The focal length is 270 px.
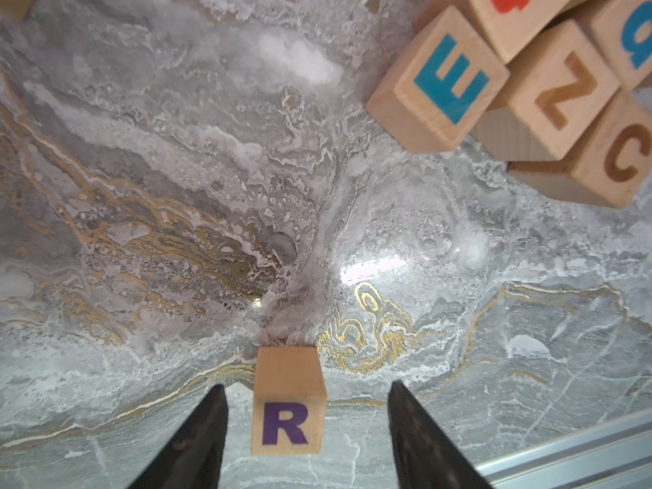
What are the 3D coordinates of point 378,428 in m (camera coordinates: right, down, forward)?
(0.029, 0.098, 0.159)

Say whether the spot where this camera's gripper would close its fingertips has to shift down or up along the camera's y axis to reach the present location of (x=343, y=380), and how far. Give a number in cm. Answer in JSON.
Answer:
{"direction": "down", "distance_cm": 1.8}

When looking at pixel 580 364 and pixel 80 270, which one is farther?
pixel 580 364

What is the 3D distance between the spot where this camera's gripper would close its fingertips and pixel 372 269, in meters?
0.060

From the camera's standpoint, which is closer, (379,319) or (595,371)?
(379,319)

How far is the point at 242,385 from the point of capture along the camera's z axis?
0.137m

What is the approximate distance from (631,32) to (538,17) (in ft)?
0.113

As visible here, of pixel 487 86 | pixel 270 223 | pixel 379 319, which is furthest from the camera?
pixel 379 319

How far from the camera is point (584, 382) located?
0.177 metres

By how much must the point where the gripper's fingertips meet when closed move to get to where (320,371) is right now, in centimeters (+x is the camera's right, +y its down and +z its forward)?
(0.3, 0.3, 2.6)

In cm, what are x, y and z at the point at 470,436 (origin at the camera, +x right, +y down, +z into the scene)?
(8.7, 10.9, 17.3)

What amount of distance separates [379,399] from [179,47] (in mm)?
180

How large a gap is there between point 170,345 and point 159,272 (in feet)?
0.114

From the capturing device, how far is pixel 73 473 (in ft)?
0.439

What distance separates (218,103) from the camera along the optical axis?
104mm

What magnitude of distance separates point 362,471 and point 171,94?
0.208 metres

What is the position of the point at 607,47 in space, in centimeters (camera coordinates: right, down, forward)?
(9.2, -6.1, 9.5)

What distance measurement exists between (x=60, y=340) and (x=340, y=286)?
0.423 feet

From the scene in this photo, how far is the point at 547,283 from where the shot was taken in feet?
0.503

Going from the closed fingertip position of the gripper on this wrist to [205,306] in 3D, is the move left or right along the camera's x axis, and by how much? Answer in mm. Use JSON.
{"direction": "left", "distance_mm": 50}

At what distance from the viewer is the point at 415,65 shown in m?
0.086

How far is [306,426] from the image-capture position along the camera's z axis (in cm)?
11.1

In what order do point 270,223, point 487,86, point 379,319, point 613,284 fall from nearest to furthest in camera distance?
point 487,86, point 270,223, point 379,319, point 613,284

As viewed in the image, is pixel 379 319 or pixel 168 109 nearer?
pixel 168 109

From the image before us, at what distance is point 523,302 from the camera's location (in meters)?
0.154

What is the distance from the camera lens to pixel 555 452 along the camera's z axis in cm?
19.0

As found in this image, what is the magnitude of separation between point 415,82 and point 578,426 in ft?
0.747
